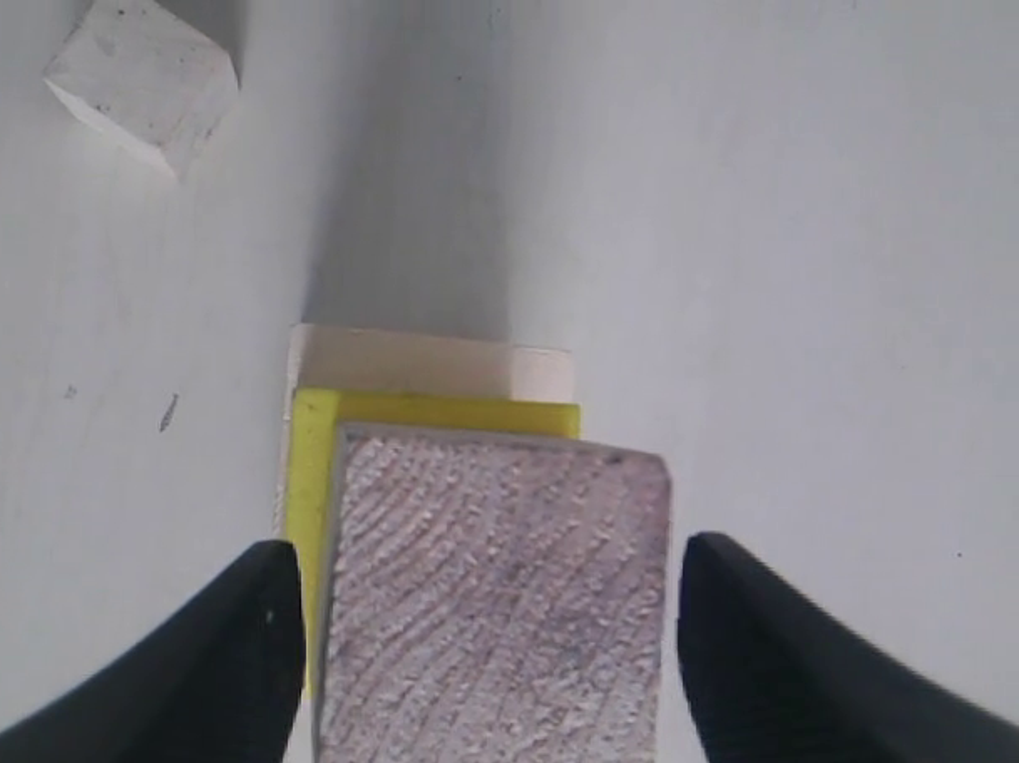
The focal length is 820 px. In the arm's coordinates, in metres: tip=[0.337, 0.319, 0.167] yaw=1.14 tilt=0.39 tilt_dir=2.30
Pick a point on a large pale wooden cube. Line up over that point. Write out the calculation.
Large pale wooden cube: pixel (136, 74)
Going straight down, the gripper lands at: (491, 600)
Gap right in the image ≈ -0.084 m
Gap up in the image ≈ 0.122 m
Image right, in the arm's axes = (cos(yaw), sin(yaw)) = (cos(1.14), sin(1.14)) = (0.418, 0.909)
Image up, in the arm's axes = (-sin(yaw), cos(yaw)) = (-0.909, 0.418)
Move = gap right * image right + gap up * image up = -0.084 * (0.418, 0.909) + 0.122 * (-0.909, 0.418) = (-0.146, -0.025) m
Target = tip + move = (0.337, 0.319) + (-0.146, -0.025) = (0.191, 0.294) m
Length of the move = sqrt((-0.146)^2 + (-0.025)^2) = 0.148 m
Lined up before moving (within 0.02 m)? 0.148 >= 0.02, so no
